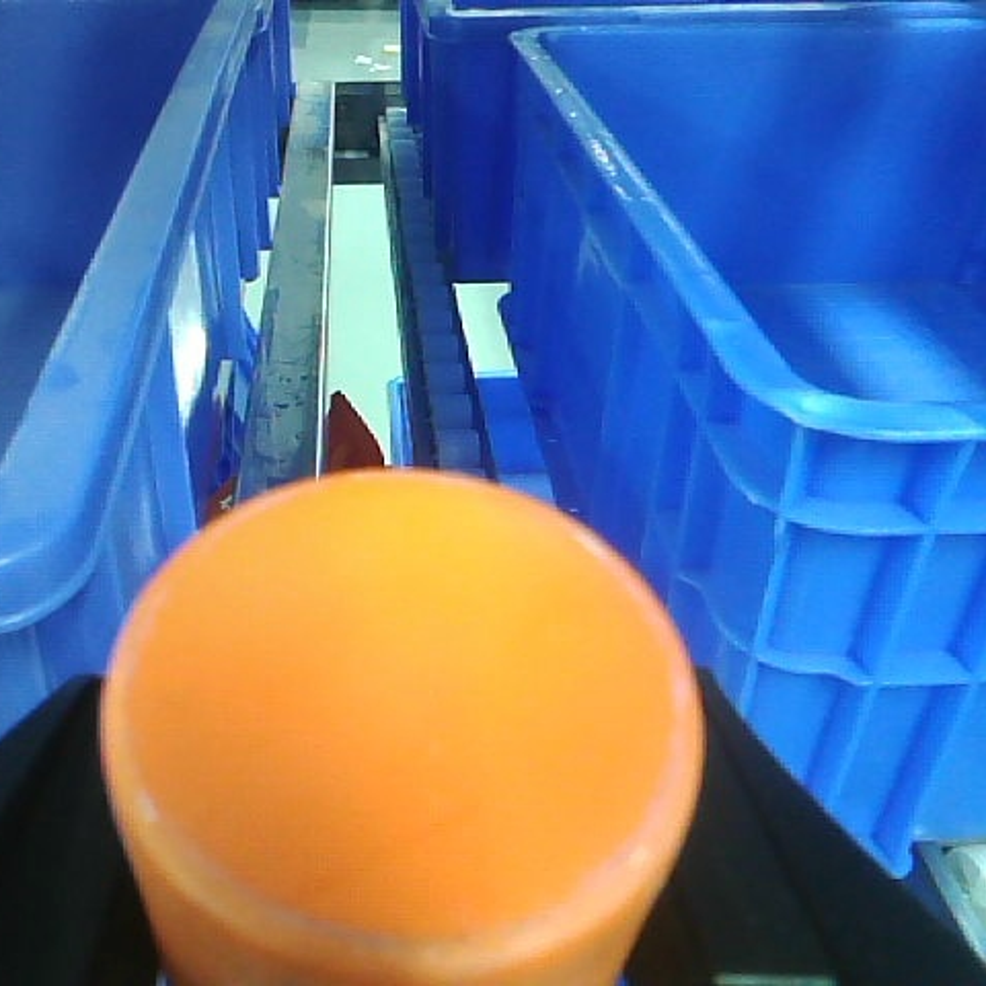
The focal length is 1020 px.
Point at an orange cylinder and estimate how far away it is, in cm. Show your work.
Location: (403, 676)
Endpoints: (101, 726), (703, 726)
Size in the image = 703 - 101 = 602 px
Actual size ≈ 4.6 cm
Distance = focal length × actual size / size in the image = 1020 × 4.6 / 602 = 7.8 cm
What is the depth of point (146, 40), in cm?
52.0
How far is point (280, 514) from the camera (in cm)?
9.2
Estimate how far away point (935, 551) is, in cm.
23.0
